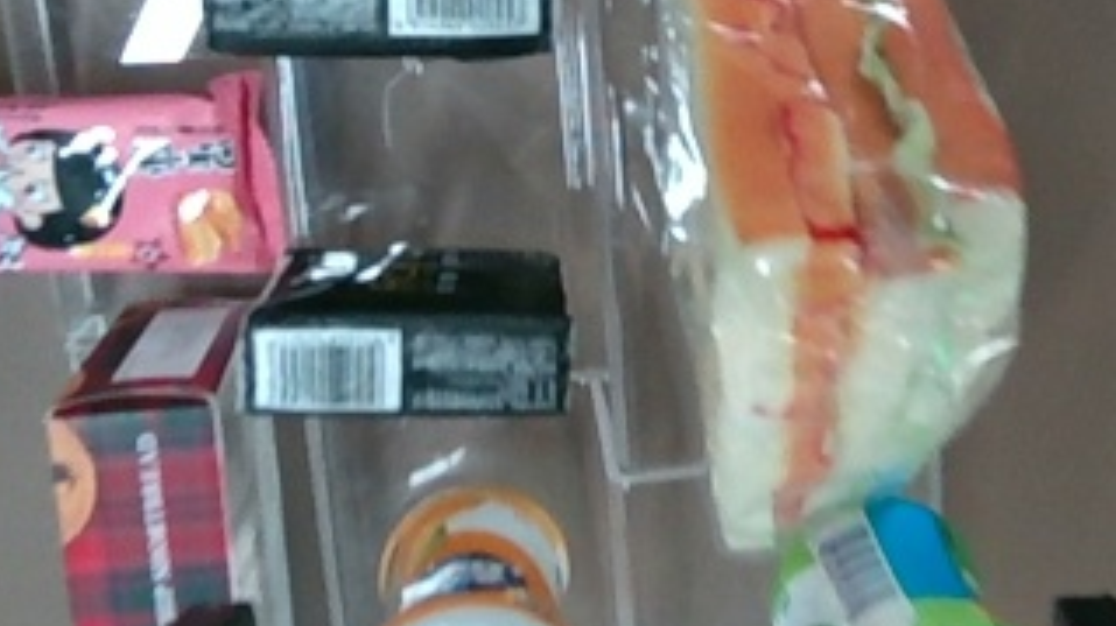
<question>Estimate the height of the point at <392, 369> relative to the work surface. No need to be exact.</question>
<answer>Approx. 14 cm</answer>
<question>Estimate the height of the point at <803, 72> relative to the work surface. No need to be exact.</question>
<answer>Approx. 22 cm</answer>
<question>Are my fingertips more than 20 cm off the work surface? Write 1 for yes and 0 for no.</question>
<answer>1</answer>
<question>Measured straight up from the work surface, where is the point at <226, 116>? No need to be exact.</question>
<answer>Approx. 6 cm</answer>
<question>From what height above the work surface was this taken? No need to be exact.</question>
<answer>Approx. 44 cm</answer>
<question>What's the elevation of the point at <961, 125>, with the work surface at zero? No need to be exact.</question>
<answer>Approx. 24 cm</answer>
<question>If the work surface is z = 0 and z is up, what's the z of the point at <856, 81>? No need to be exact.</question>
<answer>Approx. 23 cm</answer>
